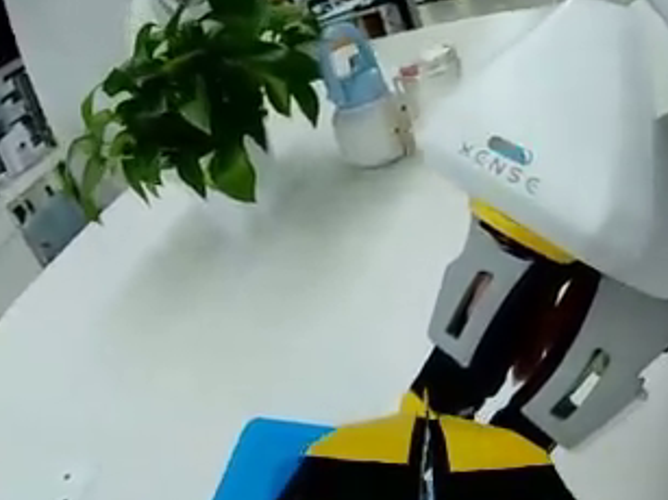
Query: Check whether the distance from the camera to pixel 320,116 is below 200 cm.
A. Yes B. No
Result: A.
